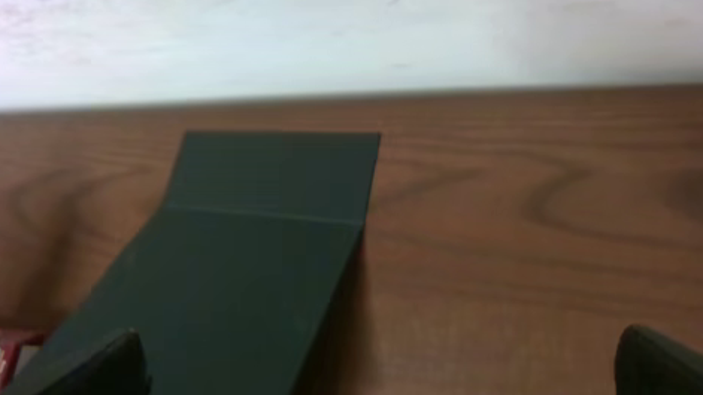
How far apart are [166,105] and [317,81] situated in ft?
0.58

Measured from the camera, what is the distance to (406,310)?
0.34 meters

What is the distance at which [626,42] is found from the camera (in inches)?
12.29

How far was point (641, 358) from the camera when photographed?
3.30 inches

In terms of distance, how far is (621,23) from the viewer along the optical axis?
298mm

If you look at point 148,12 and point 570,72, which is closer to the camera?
point 570,72

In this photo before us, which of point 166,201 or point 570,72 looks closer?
point 570,72

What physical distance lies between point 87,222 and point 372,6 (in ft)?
1.13

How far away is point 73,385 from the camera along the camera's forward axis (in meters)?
0.08

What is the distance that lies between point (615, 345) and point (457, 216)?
128mm

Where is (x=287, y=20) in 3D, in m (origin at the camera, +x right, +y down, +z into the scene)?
(-0.048, -0.133, 0.362)

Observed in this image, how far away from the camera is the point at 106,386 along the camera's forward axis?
8.5 centimetres

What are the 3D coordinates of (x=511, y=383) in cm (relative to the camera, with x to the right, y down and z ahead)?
(9.9, 11.6, 29.8)

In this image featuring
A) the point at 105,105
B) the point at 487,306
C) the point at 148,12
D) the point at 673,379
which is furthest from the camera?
the point at 105,105

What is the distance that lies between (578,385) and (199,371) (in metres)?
0.23

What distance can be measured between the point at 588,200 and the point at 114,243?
15.97 inches

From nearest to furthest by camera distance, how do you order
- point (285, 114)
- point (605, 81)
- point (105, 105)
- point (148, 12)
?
1. point (605, 81)
2. point (148, 12)
3. point (285, 114)
4. point (105, 105)

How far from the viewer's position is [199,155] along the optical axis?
456mm

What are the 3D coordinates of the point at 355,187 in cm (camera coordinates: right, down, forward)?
(0.4, -0.9, 38.4)

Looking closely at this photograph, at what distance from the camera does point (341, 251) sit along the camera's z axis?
356 millimetres

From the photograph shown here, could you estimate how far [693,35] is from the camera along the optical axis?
29.4 centimetres

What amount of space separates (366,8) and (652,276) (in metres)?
0.26

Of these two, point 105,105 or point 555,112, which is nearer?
point 555,112
